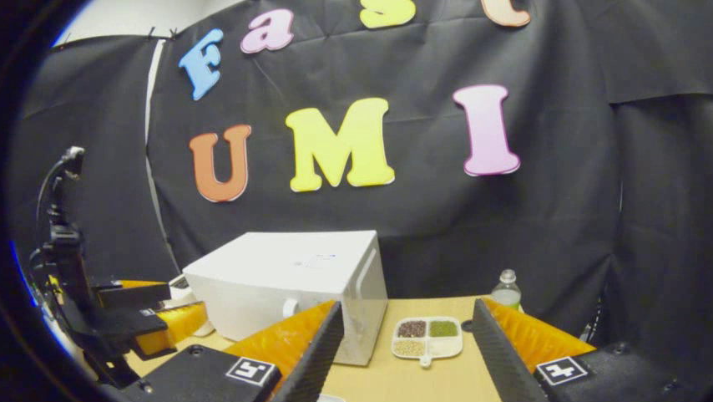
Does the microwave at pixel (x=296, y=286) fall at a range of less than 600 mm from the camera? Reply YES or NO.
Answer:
YES
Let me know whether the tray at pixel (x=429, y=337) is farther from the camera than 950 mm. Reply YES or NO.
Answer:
NO
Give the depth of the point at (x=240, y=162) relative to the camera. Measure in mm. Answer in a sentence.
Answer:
Looking through the camera, the point at (x=240, y=162) is about 915 mm away.
